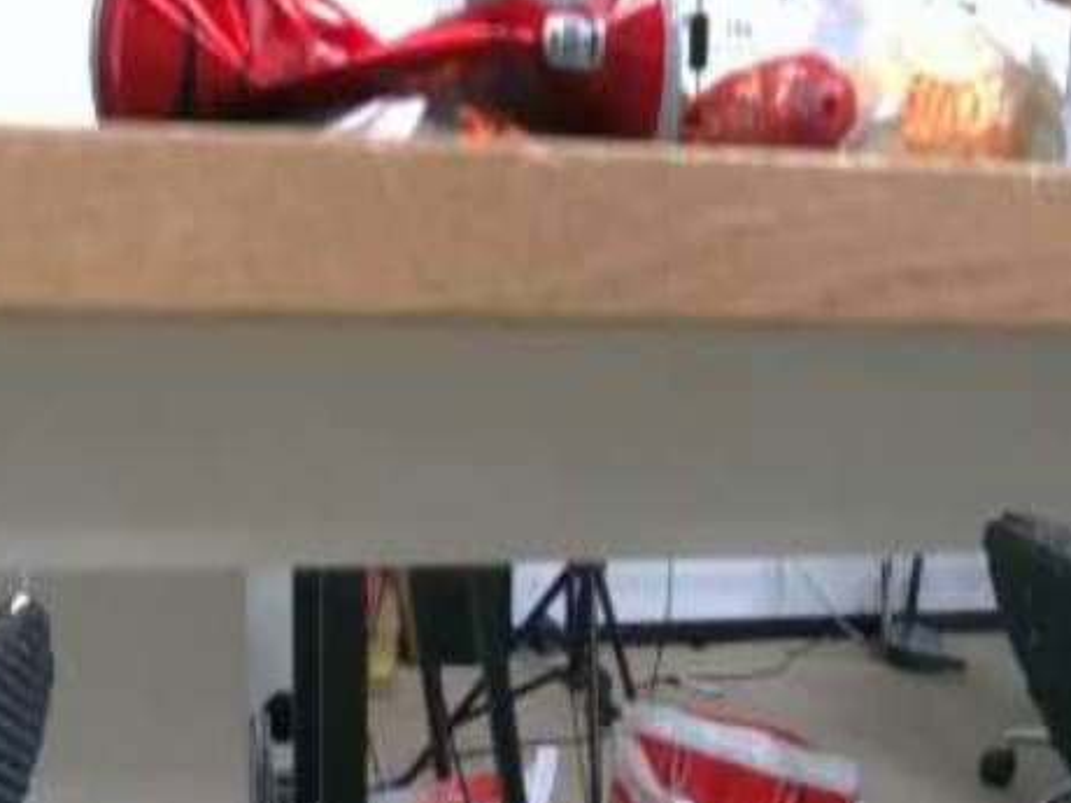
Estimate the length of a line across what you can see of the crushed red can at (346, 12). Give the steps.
Actual size ≈ 12.8 cm
Edge pixels: (98, 12), (674, 12)
Size in the image = 674 - 98 = 576 px
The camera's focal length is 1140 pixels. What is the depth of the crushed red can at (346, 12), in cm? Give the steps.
Depth = focal length * actual size / size in the image = 1140 * 12.8 / 576 = 25.3 cm
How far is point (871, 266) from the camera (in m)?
0.19
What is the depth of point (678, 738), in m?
1.39
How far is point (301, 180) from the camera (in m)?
0.17
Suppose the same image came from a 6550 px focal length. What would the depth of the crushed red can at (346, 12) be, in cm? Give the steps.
Depth = focal length * actual size / size in the image = 6550 * 12.8 / 576 = 145.6 cm
